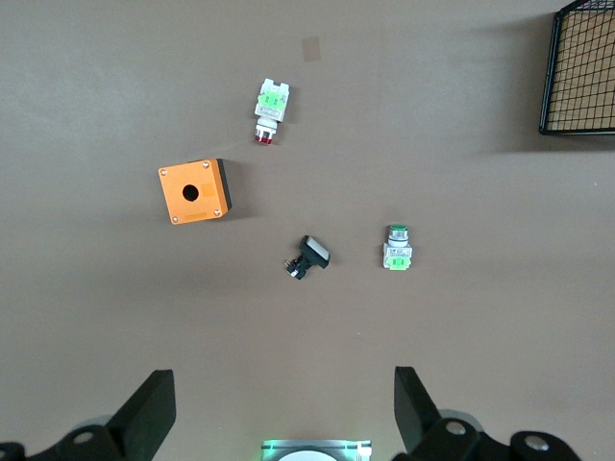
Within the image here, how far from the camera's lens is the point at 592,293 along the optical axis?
1.941 feet

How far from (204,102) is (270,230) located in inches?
8.21

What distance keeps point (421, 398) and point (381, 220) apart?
45.7 cm

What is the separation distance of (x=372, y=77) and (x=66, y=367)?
687mm

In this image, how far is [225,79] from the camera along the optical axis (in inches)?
20.45

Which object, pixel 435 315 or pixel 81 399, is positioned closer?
pixel 435 315

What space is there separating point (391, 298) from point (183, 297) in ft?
1.104

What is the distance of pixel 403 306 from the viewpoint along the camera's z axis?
0.602 metres

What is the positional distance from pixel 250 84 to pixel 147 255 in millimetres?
306

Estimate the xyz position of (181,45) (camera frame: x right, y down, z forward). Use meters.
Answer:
(-0.178, -0.261, 0.509)

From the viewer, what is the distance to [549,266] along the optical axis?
1.907ft

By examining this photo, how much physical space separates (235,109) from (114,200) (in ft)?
0.760

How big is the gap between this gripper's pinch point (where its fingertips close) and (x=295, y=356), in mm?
485

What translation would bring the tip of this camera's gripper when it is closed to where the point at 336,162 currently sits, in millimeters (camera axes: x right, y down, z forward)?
(49, -168, 382)

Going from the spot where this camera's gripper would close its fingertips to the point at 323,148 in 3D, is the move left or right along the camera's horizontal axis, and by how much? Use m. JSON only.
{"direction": "right", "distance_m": 0.029}

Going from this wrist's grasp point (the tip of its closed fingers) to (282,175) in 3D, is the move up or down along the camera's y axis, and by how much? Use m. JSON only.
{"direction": "up", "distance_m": 0.150}

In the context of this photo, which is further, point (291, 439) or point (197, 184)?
point (291, 439)

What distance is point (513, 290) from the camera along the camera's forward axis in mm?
592

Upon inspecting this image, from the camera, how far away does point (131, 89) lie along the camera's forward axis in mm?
524

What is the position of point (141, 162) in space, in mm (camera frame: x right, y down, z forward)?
(-250, -106, 549)

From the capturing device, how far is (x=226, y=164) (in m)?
0.549

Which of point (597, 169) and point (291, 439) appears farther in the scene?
point (291, 439)

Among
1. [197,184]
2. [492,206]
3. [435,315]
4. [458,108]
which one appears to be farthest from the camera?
[435,315]

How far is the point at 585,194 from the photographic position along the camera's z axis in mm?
553

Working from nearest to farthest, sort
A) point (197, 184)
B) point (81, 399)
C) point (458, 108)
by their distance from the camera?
point (197, 184)
point (458, 108)
point (81, 399)

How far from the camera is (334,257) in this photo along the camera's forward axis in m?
0.583

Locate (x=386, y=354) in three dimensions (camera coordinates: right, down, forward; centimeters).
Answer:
(12.8, 20.2, 62.4)
